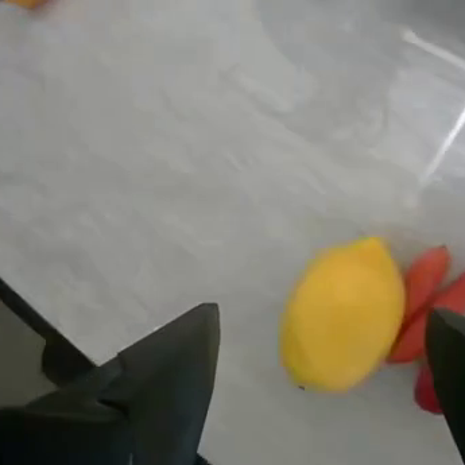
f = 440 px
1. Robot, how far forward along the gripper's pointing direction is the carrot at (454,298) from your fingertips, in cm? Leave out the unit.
7.6
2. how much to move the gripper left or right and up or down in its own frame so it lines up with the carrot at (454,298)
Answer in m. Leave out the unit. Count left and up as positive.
-0.064, -0.033
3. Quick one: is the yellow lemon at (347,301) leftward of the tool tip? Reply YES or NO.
NO
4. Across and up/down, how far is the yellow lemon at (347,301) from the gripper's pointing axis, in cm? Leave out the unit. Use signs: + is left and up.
-1.3, -2.4
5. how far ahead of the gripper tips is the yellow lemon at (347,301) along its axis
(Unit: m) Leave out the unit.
0.056
